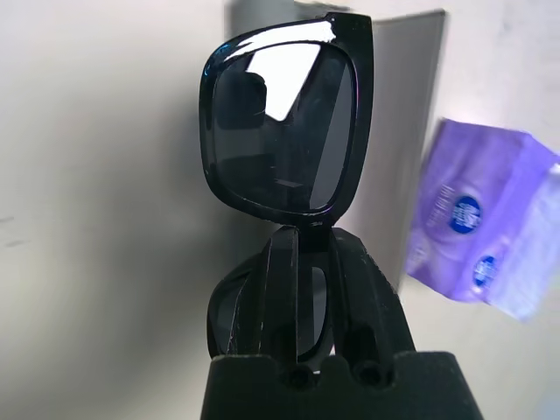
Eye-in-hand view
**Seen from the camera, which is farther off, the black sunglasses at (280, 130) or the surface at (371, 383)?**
the black sunglasses at (280, 130)

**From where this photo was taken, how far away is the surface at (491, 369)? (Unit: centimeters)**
51 centimeters

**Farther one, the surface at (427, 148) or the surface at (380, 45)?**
the surface at (427, 148)

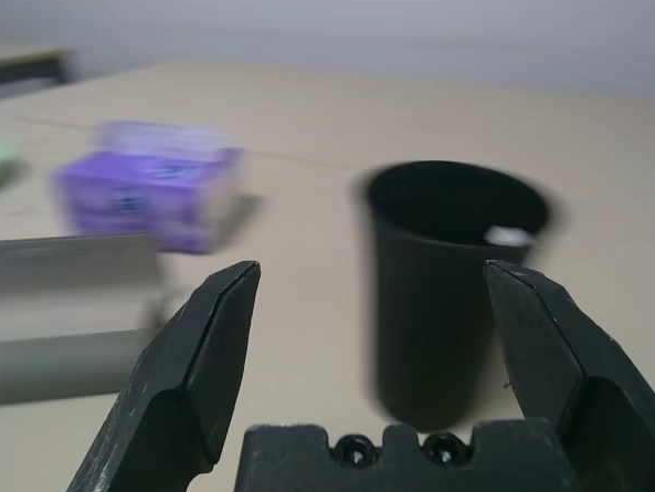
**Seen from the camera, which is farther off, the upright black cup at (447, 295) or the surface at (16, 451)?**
the surface at (16, 451)

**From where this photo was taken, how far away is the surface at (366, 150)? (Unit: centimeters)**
57 centimeters

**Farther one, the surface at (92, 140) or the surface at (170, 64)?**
the surface at (170, 64)

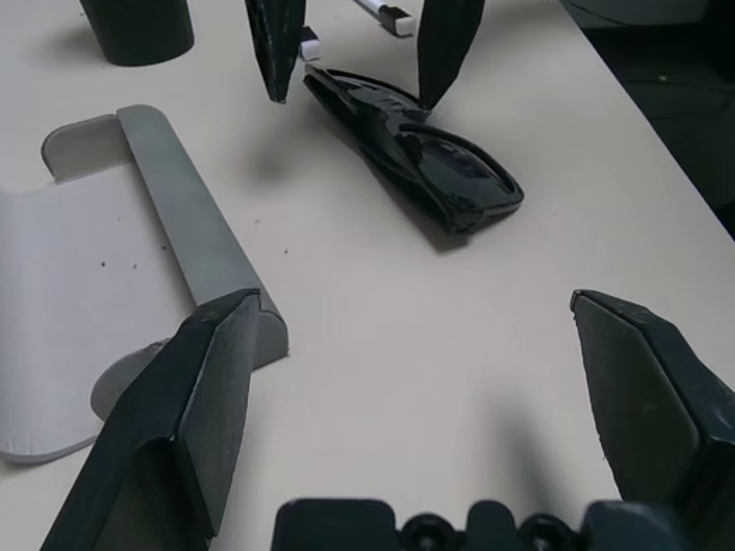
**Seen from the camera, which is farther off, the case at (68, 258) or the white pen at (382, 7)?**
the white pen

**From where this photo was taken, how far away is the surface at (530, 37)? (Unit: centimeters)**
36 centimeters

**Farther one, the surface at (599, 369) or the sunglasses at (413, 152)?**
the sunglasses at (413, 152)

